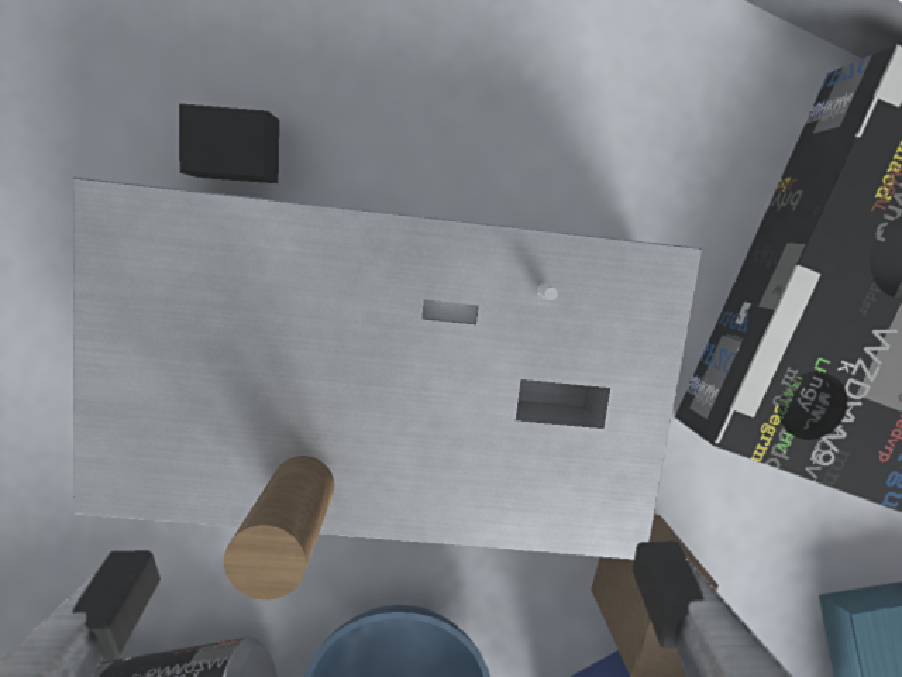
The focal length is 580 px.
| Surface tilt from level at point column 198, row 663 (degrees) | 88 |
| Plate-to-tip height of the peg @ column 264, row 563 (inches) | 1.9 |
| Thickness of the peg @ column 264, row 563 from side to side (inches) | 0.9 |
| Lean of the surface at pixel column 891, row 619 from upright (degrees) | 76 |
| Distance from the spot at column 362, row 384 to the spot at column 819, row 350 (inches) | 7.0 |
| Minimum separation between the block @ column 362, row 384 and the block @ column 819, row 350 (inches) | 1.2 |
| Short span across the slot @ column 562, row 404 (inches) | 0.6 |
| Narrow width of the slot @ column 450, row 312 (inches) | 0.3 |
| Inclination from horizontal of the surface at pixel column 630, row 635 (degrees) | 90 |
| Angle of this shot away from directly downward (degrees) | 10 |
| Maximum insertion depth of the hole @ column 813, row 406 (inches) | 0.4 |
